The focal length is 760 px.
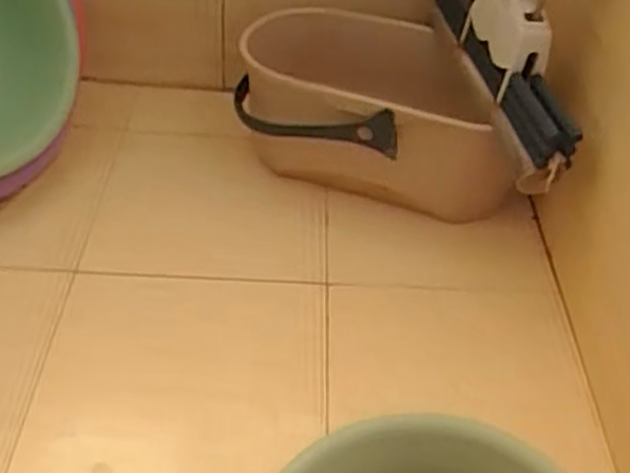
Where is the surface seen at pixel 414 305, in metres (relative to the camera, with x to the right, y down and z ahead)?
(0.124, 0.086, 0.944)

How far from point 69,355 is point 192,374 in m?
0.145

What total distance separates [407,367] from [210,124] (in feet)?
1.698

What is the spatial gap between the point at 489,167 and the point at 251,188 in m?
0.344

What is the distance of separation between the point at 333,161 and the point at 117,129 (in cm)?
39.2

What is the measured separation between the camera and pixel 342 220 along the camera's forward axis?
1045 mm

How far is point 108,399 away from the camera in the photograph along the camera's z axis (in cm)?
83.0

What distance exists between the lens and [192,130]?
1.173 meters

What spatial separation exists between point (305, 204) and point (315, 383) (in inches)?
11.95

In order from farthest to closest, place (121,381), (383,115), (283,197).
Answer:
(283,197) → (383,115) → (121,381)

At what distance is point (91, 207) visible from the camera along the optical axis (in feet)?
3.357

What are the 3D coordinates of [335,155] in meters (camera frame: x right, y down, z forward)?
(0.027, -0.107, 1.007)

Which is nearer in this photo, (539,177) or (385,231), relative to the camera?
(539,177)

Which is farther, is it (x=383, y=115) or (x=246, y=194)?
(x=246, y=194)

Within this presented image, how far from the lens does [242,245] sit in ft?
3.289

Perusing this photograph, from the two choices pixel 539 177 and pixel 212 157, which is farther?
pixel 212 157

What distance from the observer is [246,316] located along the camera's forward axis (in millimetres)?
919

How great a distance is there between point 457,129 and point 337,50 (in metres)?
0.292

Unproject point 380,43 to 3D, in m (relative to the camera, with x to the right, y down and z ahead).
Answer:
(0.097, -0.286, 1.119)

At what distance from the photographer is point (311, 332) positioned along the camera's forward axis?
908mm

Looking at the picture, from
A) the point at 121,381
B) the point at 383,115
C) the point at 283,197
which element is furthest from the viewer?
the point at 283,197

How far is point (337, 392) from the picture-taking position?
33.61 inches

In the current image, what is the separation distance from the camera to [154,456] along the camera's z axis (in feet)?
2.535
